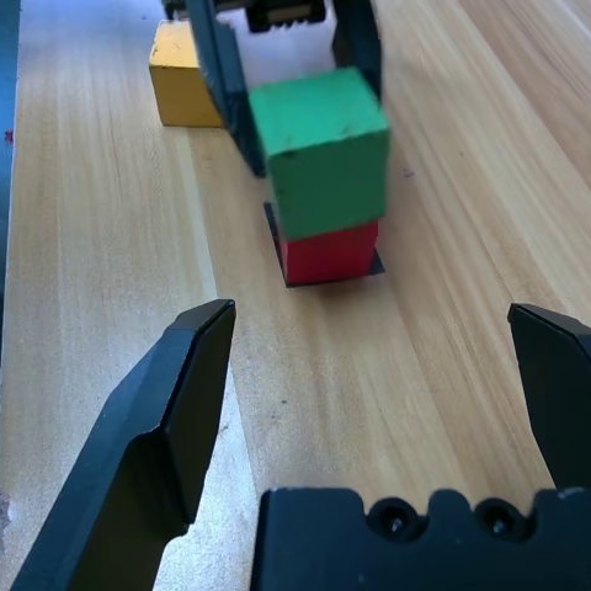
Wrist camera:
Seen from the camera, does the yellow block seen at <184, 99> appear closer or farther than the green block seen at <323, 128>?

Farther.

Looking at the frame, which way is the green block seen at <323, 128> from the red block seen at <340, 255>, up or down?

Up.

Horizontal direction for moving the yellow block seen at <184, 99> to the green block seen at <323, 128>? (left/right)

Right.

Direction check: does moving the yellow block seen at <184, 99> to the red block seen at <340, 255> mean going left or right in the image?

Right.

